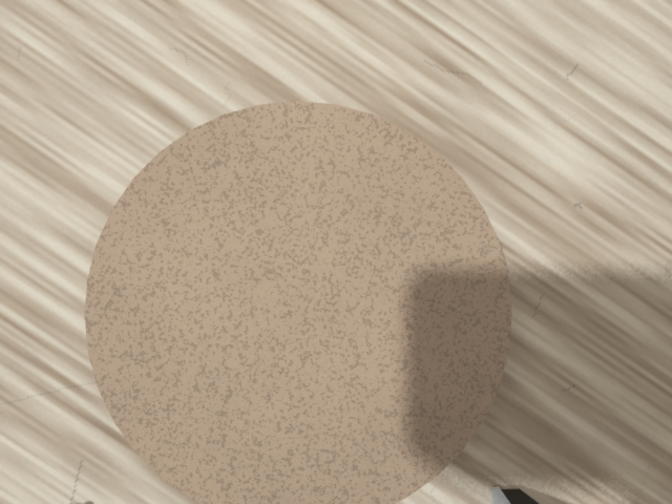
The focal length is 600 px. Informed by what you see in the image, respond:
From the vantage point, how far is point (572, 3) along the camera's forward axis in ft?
0.459

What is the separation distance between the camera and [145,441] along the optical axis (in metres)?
0.137

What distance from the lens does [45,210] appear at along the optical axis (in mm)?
140

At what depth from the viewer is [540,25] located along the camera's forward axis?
0.140m

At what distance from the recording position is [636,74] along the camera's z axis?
5.53 inches

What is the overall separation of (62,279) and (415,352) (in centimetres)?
8.3

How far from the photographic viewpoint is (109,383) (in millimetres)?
137

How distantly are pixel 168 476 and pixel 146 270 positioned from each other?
47mm

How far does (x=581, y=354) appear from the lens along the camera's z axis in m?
0.142

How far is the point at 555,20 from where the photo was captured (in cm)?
14.0

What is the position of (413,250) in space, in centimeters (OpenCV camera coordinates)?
(1.8, 0.0, 13.7)

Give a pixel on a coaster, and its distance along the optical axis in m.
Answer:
(298, 310), 0.137 m

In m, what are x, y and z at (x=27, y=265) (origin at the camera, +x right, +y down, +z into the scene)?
(-0.072, 0.003, 0.140)
